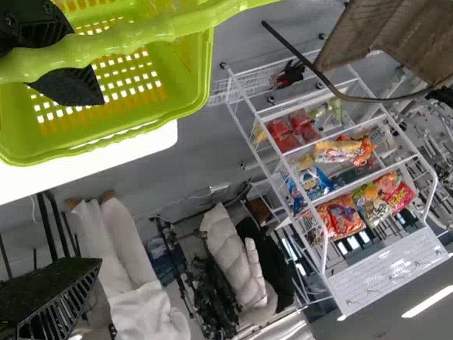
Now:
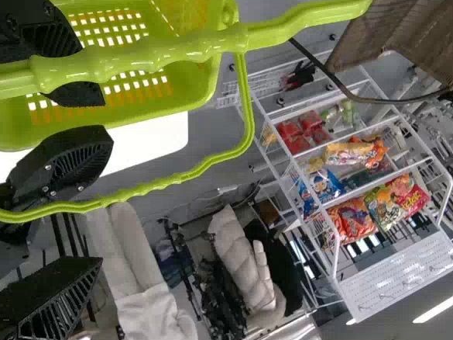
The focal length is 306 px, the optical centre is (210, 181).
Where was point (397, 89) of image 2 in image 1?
[386, 88]
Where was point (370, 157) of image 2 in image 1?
[358, 155]
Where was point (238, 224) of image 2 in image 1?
[230, 222]
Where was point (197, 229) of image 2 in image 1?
[190, 227]
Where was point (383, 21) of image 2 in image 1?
[370, 21]
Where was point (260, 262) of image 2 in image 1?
[252, 260]
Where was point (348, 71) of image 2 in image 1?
[337, 69]
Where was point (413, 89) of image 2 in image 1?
[402, 88]
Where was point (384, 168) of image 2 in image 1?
[372, 166]
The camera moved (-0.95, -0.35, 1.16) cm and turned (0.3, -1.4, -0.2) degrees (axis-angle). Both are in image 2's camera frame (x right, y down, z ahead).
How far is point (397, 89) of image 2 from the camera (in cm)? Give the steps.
In image 1: (386, 88)
Lens distortion: small
Corrected for the turn = (386, 88) rotated by (-0.3, 1.4, 0.2) degrees = (396, 89)
Shift in x = 396 - 397 = -1 px, too small to triangulate
Estimated depth ≈ 294.4 cm
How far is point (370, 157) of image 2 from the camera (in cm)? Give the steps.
In image 1: (358, 155)
Lens distortion: small
Corrected for the turn = (358, 155) rotated by (-0.3, 1.4, 0.2) degrees = (367, 157)
Shift in x = 367 - 370 = -3 px, too small to triangulate
Estimated depth ≈ 167.6 cm
